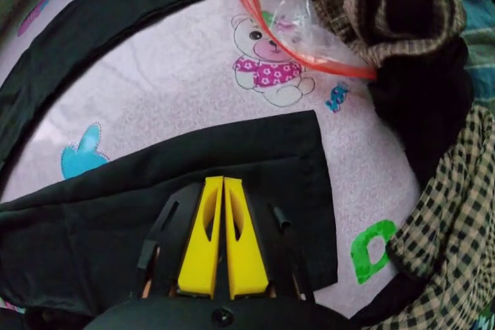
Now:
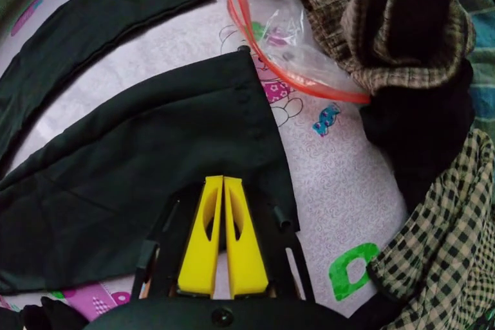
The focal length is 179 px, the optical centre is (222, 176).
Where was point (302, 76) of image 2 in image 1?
[312, 55]
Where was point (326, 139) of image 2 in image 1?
[339, 115]
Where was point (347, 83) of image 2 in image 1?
[354, 59]
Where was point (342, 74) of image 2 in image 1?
[348, 52]
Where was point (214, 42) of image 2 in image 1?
[226, 28]
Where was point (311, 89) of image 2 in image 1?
[321, 66]
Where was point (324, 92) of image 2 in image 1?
[334, 68]
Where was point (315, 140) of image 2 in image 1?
[328, 116]
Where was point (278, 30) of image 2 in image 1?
[286, 17]
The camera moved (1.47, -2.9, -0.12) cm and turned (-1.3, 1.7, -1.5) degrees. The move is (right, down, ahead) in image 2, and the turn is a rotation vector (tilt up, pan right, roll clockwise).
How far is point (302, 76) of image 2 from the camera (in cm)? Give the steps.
Same point in image 1: (312, 55)
Lens distortion: too large to triangulate
Depth ≈ 14.9 cm
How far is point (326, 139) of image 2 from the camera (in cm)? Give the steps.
Same point in image 1: (339, 115)
Lens distortion: too large to triangulate
Depth ≈ 17.6 cm
